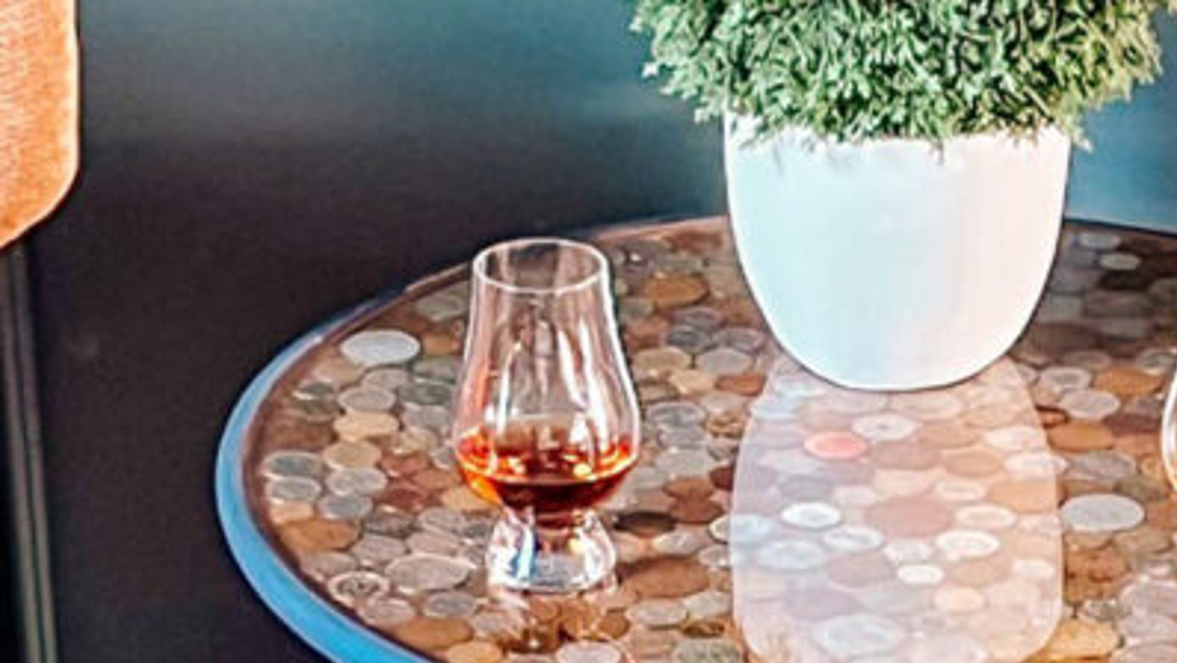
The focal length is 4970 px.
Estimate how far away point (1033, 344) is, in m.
1.883
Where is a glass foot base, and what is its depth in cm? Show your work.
Location: (548, 557)
Endpoints: (486, 557), (616, 554)
Size in pixels = √((616 − 486)² + (557 − 554)²) = 130 px
Physical size ≈ 4.5 cm
Distance = focal length × physical size / size in pixels = 4970 × 4.5 / 130 = 172.0 cm
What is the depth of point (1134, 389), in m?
1.847
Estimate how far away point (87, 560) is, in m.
2.071
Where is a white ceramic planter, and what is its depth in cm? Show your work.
Location: (897, 247)
Endpoints: (737, 244), (1054, 250)
Size in pixels = √((1054 − 737)² + (250 − 244)²) = 317 px
Physical size ≈ 11.4 cm
Distance = focal length × physical size / size in pixels = 4970 × 11.4 / 317 = 178.7 cm
